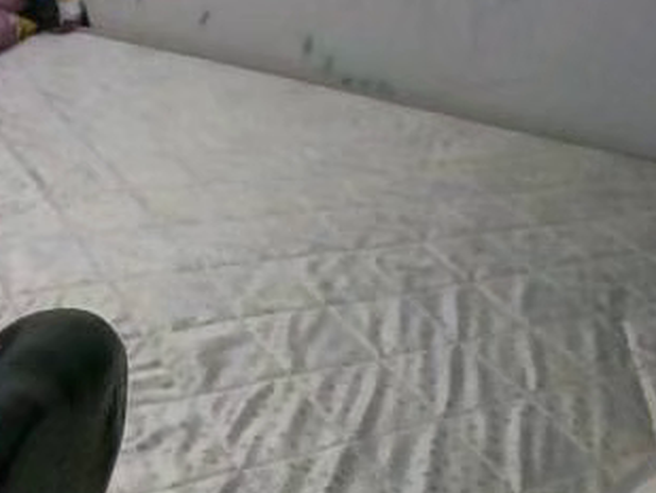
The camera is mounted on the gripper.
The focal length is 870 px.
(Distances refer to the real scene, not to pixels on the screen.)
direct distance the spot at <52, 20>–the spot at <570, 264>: 961 millimetres
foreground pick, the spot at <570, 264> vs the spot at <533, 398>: the spot at <533, 398>
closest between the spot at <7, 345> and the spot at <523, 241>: the spot at <7, 345>
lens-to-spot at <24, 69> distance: 1330 millimetres
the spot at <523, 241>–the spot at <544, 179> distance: 215 millimetres
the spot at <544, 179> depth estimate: 1243 millimetres
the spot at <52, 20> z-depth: 1479 millimetres
